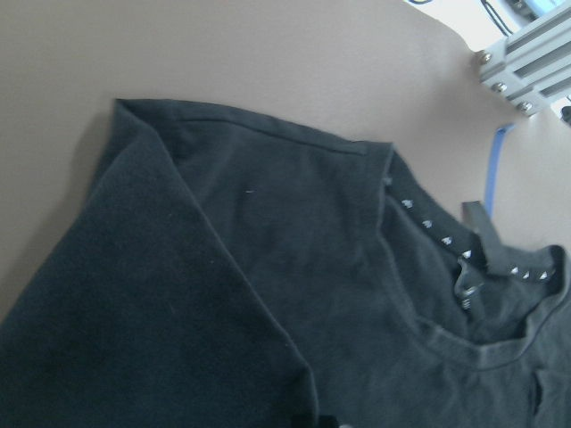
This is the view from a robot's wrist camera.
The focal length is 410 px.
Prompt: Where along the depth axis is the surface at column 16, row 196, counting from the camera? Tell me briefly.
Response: 17.6 cm or so.

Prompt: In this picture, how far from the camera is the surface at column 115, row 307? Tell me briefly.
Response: Looks like 17.7 cm.

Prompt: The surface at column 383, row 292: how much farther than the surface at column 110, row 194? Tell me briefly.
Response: Just about 6.3 cm.

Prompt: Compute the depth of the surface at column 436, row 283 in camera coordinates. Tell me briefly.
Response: 27.1 cm or so.

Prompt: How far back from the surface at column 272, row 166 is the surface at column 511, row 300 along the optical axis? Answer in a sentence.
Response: That's about 6.5 cm.

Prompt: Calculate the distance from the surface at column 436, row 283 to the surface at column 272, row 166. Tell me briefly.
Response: Somewhere around 13.4 cm.

